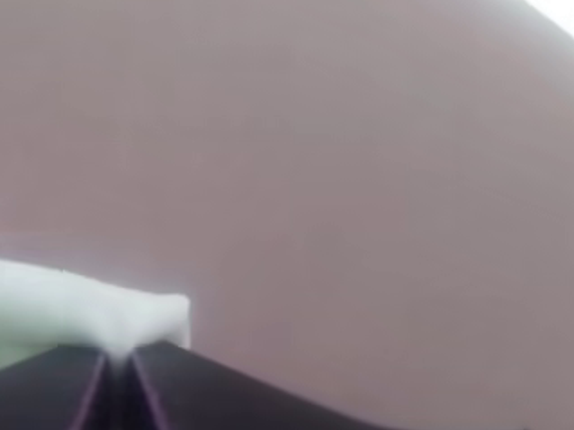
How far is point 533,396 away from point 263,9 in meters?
0.20

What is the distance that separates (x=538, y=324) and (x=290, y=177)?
0.12 metres

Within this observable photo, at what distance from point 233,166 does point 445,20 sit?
0.12m

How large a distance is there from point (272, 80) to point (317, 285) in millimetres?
84

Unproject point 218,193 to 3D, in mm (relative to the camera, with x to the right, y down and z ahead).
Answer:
(-27, -8, 240)

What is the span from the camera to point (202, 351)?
0.23 m

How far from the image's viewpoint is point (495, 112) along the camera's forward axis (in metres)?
0.26

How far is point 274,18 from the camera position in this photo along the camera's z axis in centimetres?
25.6

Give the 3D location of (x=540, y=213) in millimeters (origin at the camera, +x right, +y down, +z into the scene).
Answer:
(110, 0, 249)

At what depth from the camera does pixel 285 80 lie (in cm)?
25.1

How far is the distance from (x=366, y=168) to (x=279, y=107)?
43mm

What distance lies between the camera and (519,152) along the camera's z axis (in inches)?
9.96

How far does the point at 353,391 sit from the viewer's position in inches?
9.07

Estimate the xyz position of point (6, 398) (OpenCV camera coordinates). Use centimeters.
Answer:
(-3.1, 2.1, 6.2)

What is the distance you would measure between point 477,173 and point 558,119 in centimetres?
5.1

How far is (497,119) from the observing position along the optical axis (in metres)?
0.26

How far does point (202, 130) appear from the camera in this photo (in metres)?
0.24

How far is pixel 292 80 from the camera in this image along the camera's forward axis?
9.88 inches
